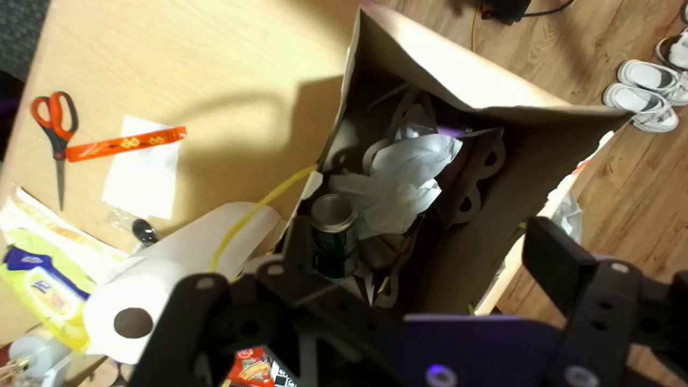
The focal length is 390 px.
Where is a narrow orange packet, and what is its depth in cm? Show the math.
Position in the image: (115, 147)
Edge pixels: (65, 156), (186, 133)
Apparent size = sqrt((186 - 65)**2 + (156 - 133)**2) = 123 px
True size ~ 21.9 cm
Distance from the camera = focal length * true size / apparent size = 390 * 21.9 / 123 = 69.4 cm
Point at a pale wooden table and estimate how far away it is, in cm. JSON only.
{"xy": [242, 54], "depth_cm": 63.8}
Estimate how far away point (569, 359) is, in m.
0.074
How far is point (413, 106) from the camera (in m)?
0.465
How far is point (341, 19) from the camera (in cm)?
61.9
